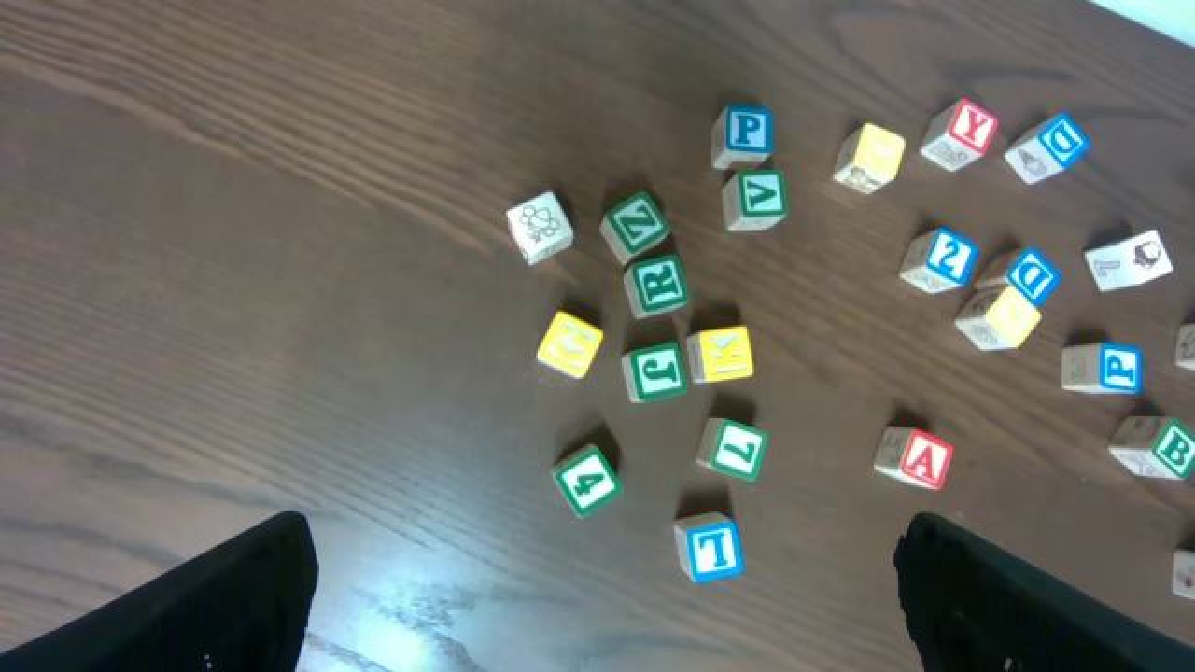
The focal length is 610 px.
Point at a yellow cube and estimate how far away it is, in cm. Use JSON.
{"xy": [570, 344], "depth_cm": 35.2}
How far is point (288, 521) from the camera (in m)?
0.091
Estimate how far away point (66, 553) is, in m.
0.336
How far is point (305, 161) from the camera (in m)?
0.375
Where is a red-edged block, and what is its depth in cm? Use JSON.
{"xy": [915, 454], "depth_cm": 37.0}
